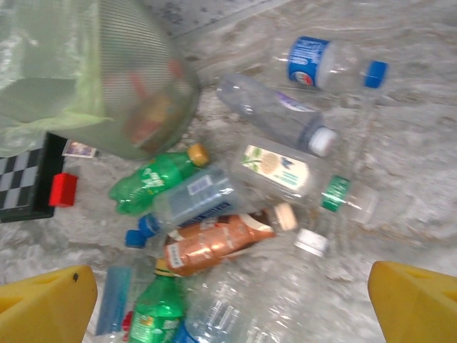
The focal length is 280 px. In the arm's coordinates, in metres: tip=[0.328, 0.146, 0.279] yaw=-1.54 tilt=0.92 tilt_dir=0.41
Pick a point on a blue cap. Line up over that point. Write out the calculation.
Blue cap: pixel (376, 71)
Where the gripper would land: (333, 281)
Offset right in the picture: about 0.088 m
Offset up in the picture: about 0.223 m
Picture right, in the arm's axes = (cos(yaw), sin(yaw)) = (cos(-1.54), sin(-1.54)) = (0.031, -1.000)
Picture up, in the arm's axes = (-sin(yaw), cos(yaw)) = (1.000, 0.031)
Move = offset right * picture right + offset up * picture up = 0.088 * (0.031, -1.000) + 0.223 * (1.000, 0.031) = (0.226, -0.081) m
New position = tip + move = (0.328, 0.146) + (0.226, -0.081) = (0.554, 0.065) m
Distance to move = sqrt(0.226^2 + (-0.081)^2) = 0.240 m
Lined up already (within 0.02 m)? 0.240 >= 0.02, so no
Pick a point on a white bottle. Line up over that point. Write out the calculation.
White bottle: pixel (333, 66)
Where the gripper would land: (333, 281)
Offset right in the picture: about 0.044 m
Offset up in the picture: about 0.243 m
Picture right, in the arm's axes = (cos(yaw), sin(yaw)) = (cos(-1.54), sin(-1.54)) = (0.031, -1.000)
Picture up, in the arm's axes = (-sin(yaw), cos(yaw)) = (1.000, 0.031)
Move = offset right * picture right + offset up * picture up = 0.044 * (0.031, -1.000) + 0.243 * (1.000, 0.031) = (0.244, -0.036) m
New position = tip + move = (0.328, 0.146) + (0.244, -0.036) = (0.572, 0.110) m
Distance to move = sqrt(0.244^2 + (-0.036)^2) = 0.247 m
Lined up already (within 0.02 m)? 0.247 >= 0.02, so no
